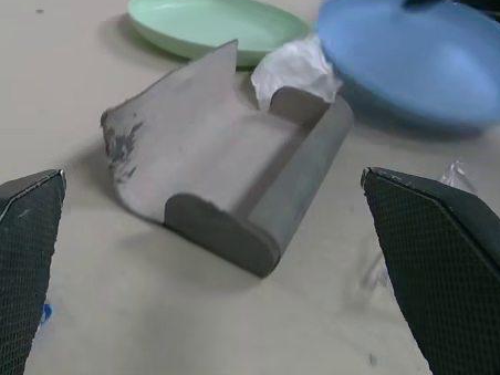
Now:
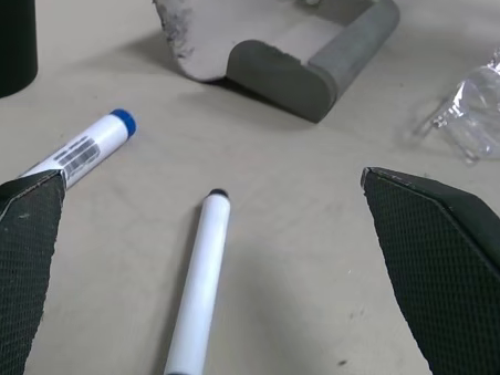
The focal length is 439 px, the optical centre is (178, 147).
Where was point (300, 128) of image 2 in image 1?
[243, 287]
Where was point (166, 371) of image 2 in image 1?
out of view
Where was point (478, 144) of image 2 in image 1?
hidden
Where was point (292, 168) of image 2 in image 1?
[229, 355]
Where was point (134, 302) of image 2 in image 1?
out of view
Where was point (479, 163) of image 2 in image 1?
hidden
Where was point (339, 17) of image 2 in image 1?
[292, 115]
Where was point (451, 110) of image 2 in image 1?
hidden
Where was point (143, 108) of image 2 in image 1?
[70, 265]
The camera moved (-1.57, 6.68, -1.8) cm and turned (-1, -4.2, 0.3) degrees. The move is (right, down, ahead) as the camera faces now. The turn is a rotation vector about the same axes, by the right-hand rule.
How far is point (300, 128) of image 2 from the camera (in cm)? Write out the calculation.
In image 1: (243, 287)
Lens distortion: small
Without the rotation = (243, 287) rotated by (1, 4.2, -0.3) degrees = (277, 280)
Disparity in y = 280 - 128 = 152 px
Pixels from centre = 280 - 147 = 133 px
Depth = (focal length * move down - pixels from centre * move ahead) / disparity = (439 * 6.68 - 133 * (-1.8)) / 152 = (2932.52 - (-239.4)) / 152 = 3171.92 / 152 = 20.9 cm
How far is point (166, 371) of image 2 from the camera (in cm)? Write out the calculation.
In image 1: out of view, so can't triangulate
Depth ≈ 10.0 cm
